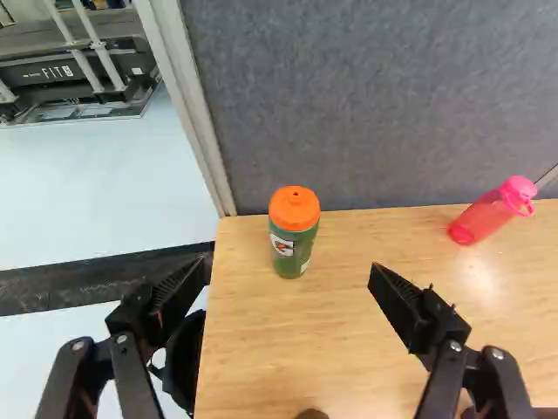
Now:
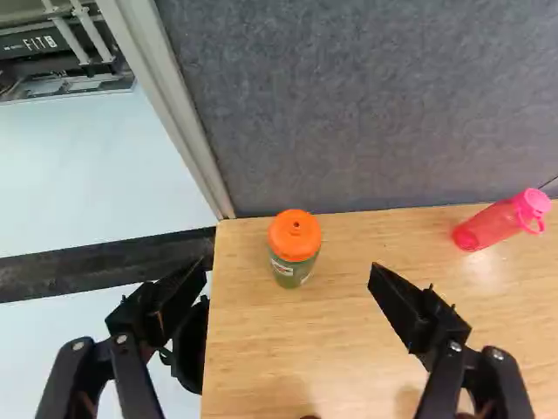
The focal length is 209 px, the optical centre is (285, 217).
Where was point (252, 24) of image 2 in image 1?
[258, 23]
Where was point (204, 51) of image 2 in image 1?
[217, 46]
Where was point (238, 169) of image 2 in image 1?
[241, 162]
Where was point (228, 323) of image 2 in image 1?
[228, 314]
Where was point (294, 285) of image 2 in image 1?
[294, 272]
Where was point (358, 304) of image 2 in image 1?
[357, 295]
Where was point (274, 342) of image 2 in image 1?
[273, 333]
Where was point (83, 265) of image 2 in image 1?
[78, 279]
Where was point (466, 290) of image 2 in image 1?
[463, 283]
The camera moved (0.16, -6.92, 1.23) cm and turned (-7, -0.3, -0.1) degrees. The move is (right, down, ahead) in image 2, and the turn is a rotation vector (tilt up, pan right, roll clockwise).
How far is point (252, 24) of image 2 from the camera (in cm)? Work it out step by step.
Match in image 1: (258, 23)
Lens distortion: small
Corrected for the turn = (258, 23) rotated by (7, 0.3, 0.1) degrees = (256, -31)
Parallax in y = -31 - 24 = -55 px
Pixels from centre = -31 - 217 = -248 px
Depth = (focal length × move down - pixels from centre × move ahead) / parallax = (209 × (-6.92) - (-248) × 1.23) / (-55) = (-1446.28 - (-305.04)) / (-55) = -1141.24 / (-55) = 20.7 cm
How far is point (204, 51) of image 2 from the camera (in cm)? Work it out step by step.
Match in image 1: (217, 46)
Lens distortion: small
Corrected for the turn = (217, 46) rotated by (7, 0.3, 0.1) degrees = (210, -1)
Parallax in y = -1 - 51 = -52 px
Pixels from centre = -1 - 217 = -218 px
Depth = (focal length × move down - pixels from centre × move ahead) / parallax = (209 × (-6.92) - (-218) × 1.23) / (-52) = (-1446.28 - (-268.14)) / (-52) = -1178.14 / (-52) = 22.7 cm
